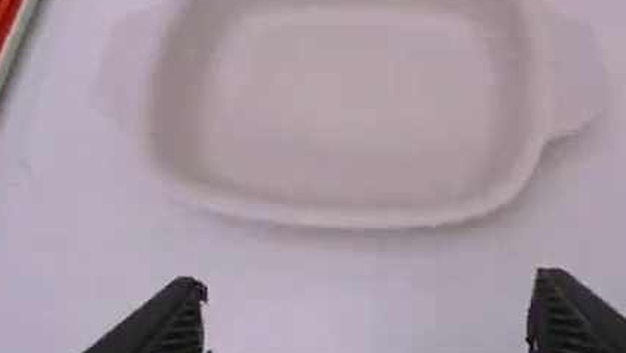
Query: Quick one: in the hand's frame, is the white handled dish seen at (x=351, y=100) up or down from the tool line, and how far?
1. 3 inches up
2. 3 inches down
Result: 2
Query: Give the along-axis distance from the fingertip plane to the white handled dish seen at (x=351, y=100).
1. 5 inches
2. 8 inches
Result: 2
